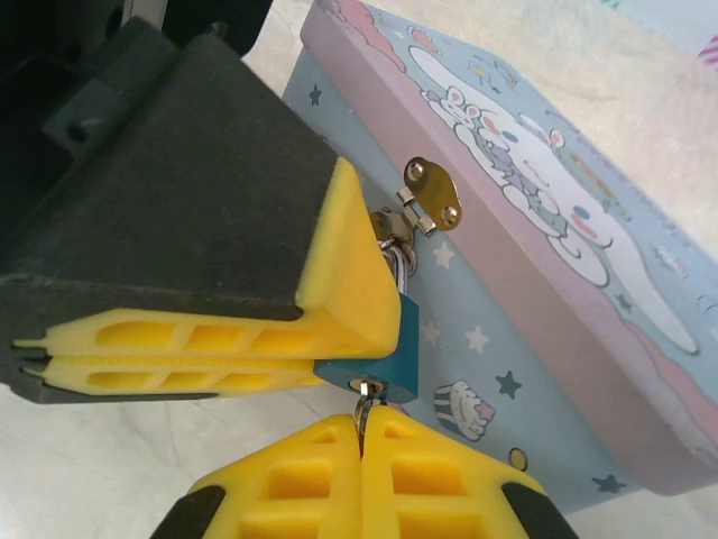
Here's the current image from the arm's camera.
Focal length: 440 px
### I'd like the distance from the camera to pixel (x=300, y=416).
~19.3 cm

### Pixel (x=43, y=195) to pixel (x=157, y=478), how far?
~15.1 cm

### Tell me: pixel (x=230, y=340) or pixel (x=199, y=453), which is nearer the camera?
pixel (x=230, y=340)

